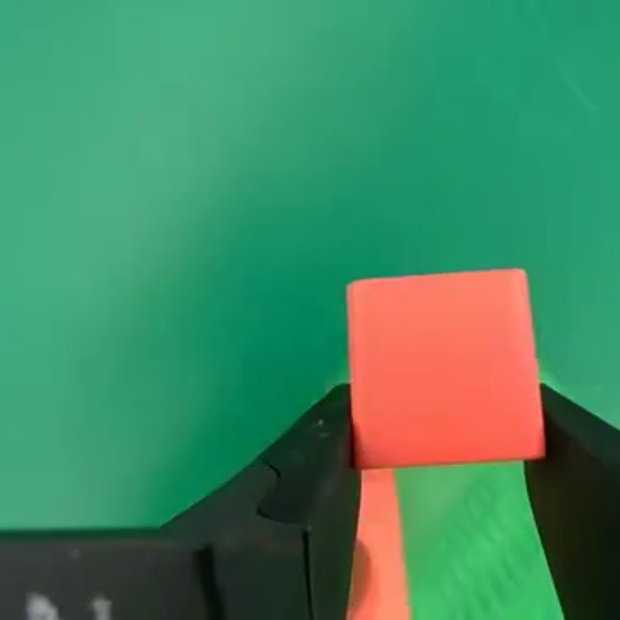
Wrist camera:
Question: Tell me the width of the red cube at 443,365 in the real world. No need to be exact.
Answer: 3 cm

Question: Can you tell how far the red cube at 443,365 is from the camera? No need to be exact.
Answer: 9 cm

